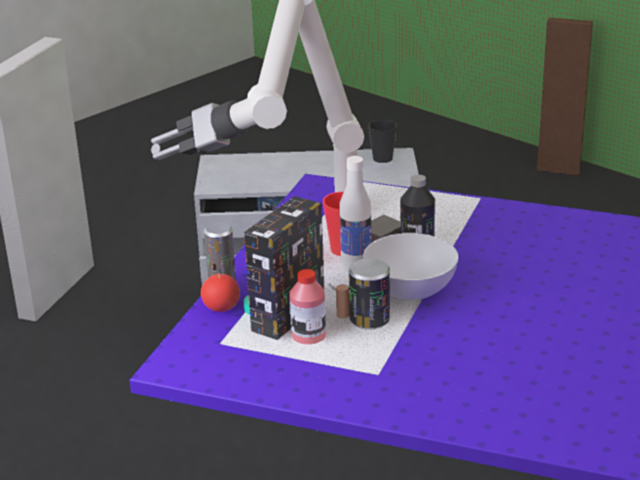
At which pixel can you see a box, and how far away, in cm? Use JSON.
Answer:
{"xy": [282, 262], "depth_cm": 204.8}

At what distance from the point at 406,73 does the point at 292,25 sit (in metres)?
3.100

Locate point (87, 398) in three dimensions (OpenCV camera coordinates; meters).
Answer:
(-0.679, 0.463, 3.444)

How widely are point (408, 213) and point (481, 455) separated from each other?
63.1cm

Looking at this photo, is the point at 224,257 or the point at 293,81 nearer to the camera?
the point at 224,257

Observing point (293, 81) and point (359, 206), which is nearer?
point (359, 206)

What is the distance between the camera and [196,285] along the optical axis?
157.17 inches

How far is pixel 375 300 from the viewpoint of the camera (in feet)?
6.854

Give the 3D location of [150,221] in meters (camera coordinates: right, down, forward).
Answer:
(-0.634, -0.069, 4.413)

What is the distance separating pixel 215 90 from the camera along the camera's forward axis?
5566 millimetres

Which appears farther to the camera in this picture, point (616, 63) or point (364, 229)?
point (616, 63)

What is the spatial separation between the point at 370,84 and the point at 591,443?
3.787 m

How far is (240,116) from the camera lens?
221.7 cm

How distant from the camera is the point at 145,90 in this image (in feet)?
18.115

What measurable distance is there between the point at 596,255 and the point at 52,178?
80.18 inches

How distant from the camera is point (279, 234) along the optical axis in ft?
6.616

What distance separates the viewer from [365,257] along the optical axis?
2.222 metres

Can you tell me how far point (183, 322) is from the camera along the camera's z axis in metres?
2.162

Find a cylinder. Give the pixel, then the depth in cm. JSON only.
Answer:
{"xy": [342, 301], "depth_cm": 213.9}
